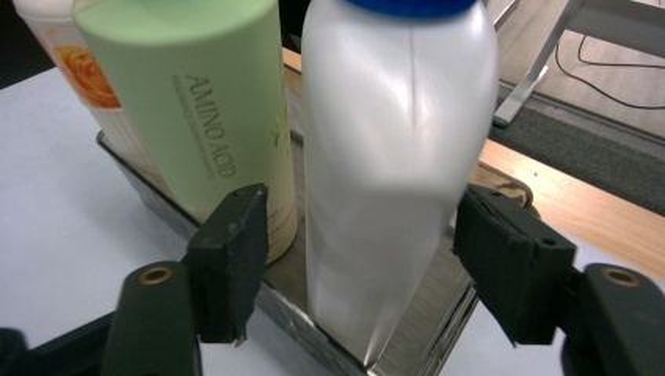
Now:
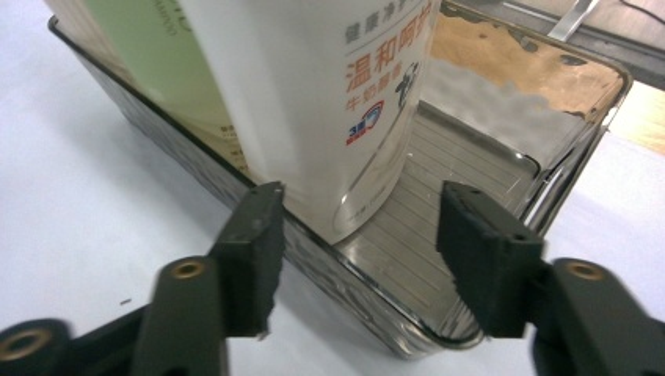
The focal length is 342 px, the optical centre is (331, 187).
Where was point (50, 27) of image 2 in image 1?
[98, 140]
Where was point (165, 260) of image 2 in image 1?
hidden
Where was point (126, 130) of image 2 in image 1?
[142, 212]
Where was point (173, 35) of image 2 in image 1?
[212, 176]
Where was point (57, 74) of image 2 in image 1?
[80, 159]
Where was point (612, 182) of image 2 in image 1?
hidden
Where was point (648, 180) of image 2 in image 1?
hidden
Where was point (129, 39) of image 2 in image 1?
[178, 176]
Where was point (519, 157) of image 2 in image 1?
hidden
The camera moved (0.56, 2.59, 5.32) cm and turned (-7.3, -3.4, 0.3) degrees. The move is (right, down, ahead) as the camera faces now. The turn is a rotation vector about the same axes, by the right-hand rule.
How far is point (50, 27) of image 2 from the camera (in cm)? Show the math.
In image 1: (98, 140)
Lens distortion: small
With the camera's turn undone = (98, 140) rotated by (7.3, 3.4, -0.3) degrees = (121, 98)
Disparity in x = 121 - 50 = 71 px
Pixels from centre = 121 - 331 = -210 px
Depth = (focal length · move right - pixels from centre · move ahead) / disparity = (342 · 0.56 - (-210) · 5.32) / 71 = (191.52 - (-1117.2)) / 71 = 1308.72 / 71 = 18.4 cm
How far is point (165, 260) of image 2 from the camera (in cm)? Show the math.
In image 1: hidden, so can't triangulate
Depth ≈ 19.4 cm
